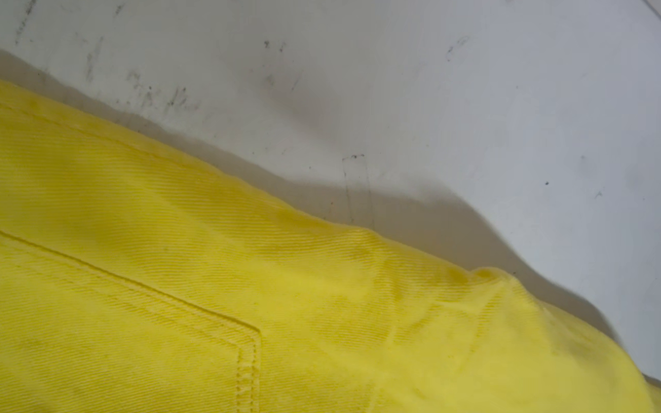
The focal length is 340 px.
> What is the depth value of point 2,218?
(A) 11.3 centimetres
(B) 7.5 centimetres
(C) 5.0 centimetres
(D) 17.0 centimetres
(A) 11.3 centimetres
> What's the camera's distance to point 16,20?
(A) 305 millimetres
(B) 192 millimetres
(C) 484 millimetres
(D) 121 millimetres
(D) 121 millimetres
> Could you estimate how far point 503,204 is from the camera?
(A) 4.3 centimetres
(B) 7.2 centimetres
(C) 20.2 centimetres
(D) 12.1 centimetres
(C) 20.2 centimetres
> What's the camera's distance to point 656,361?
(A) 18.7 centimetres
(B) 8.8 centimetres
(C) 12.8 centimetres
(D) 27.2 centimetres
(D) 27.2 centimetres
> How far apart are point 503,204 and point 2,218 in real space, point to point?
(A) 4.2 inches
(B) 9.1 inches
(B) 9.1 inches
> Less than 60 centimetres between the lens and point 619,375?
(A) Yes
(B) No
(A) Yes
